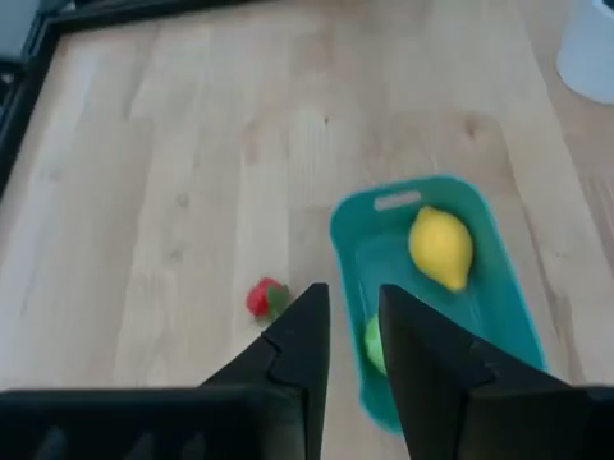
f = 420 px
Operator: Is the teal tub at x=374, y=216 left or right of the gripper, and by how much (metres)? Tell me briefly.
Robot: Probably 0.029 m right.
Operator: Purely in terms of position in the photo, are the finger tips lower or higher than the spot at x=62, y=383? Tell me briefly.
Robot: The finger tips are higher in the photo.
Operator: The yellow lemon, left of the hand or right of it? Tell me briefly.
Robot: Right.
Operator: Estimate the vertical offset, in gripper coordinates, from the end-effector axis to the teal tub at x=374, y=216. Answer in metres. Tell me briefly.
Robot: Shift 0.037 m down.
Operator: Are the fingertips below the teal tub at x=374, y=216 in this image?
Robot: Yes.
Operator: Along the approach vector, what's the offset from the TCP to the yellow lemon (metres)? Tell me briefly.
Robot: Still 0.167 m.
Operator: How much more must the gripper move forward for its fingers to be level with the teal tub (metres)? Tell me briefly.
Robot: 0.196 m ahead.
